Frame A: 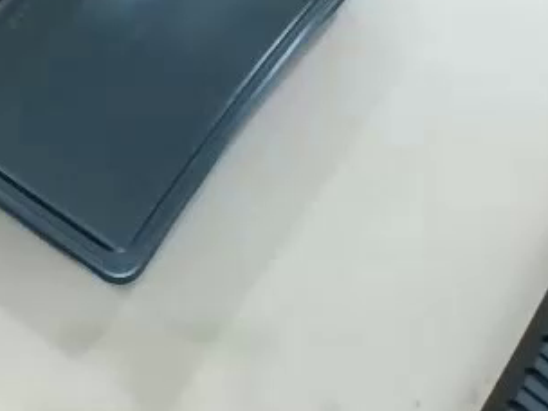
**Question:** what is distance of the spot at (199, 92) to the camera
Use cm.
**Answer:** The camera is 26.9 centimeters from the spot at (199, 92).

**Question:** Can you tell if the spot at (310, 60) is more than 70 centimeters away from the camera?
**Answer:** no

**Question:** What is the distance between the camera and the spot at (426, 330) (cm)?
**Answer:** I'd estimate 26.2 centimeters.

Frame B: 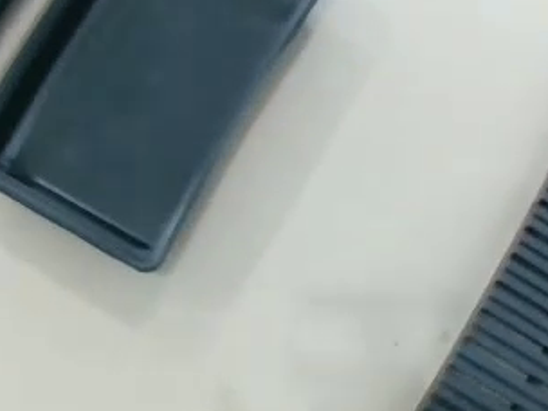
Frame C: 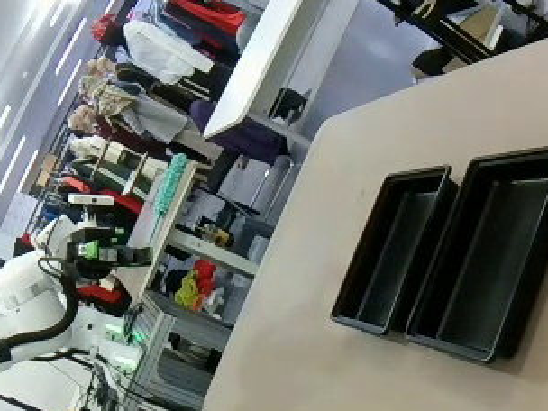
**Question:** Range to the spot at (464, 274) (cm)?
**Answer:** 59.3 centimeters or so.

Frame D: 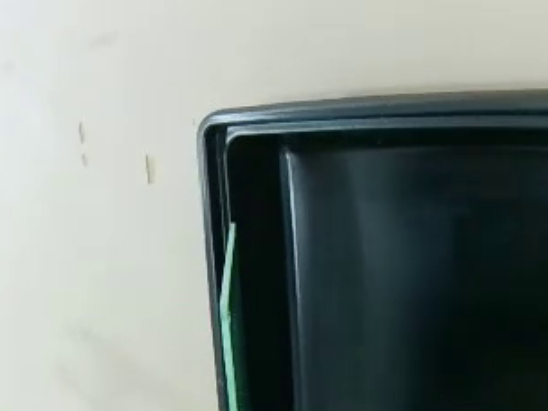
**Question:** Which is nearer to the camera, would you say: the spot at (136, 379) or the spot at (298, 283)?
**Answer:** The spot at (298, 283), it seems.

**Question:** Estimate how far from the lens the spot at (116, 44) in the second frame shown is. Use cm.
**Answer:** That's 37.2 centimeters.

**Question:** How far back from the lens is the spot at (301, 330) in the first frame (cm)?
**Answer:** I'd say 25.3 centimeters.

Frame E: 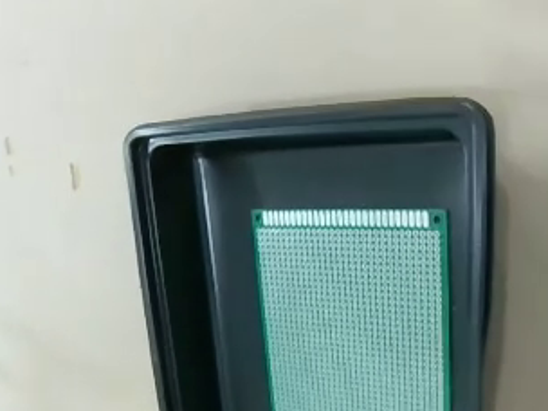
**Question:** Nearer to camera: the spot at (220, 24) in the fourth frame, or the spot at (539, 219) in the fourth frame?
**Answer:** The spot at (539, 219) in the fourth frame is nearer.

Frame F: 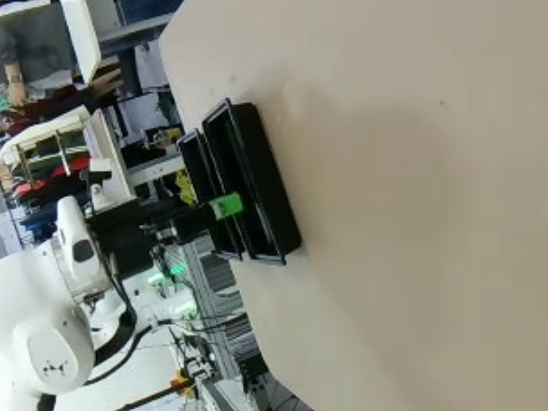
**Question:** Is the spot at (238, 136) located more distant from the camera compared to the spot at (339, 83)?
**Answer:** yes

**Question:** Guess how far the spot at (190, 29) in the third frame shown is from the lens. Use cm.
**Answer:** 571.1 centimeters.

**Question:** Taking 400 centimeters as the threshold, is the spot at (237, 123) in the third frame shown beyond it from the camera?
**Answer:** no

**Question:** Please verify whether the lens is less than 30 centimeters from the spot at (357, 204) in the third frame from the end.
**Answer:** yes

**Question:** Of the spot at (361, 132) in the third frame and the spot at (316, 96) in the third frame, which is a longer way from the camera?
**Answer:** It's the spot at (316, 96) in the third frame.

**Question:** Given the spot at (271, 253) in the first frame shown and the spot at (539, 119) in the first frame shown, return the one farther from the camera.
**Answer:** The spot at (539, 119) in the first frame shown, by depth.

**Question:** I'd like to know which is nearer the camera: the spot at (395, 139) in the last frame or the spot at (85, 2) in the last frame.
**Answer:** the spot at (395, 139) in the last frame

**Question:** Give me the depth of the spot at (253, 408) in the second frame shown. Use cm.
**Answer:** Looks like 32.3 centimeters.

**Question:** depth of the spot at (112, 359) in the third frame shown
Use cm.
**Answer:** The spot at (112, 359) in the third frame shown sits about 260.7 centimeters away.

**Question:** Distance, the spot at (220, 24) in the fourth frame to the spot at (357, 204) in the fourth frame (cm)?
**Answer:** My estimate is 9.2 centimeters.

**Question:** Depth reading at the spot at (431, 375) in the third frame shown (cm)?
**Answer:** 57.6 centimeters.

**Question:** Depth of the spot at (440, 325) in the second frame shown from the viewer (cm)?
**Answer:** Estimated at 32.2 centimeters.

